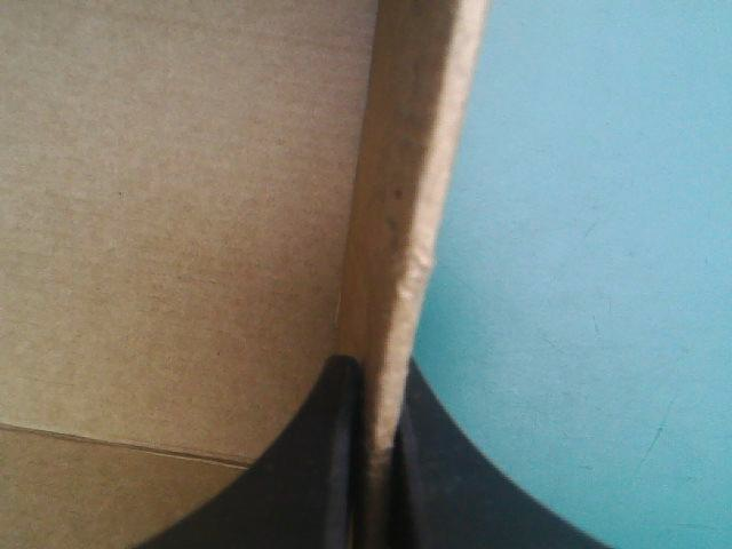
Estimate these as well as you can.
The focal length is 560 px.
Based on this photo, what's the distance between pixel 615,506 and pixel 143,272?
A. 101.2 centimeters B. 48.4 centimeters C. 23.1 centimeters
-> C.
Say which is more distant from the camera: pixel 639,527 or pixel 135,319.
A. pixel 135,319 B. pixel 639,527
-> B.
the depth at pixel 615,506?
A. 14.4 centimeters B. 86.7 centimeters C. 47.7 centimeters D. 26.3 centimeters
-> D.
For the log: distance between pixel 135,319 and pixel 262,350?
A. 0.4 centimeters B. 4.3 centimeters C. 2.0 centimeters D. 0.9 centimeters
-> B.
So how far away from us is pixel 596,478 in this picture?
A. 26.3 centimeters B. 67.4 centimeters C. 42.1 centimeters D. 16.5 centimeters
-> A.
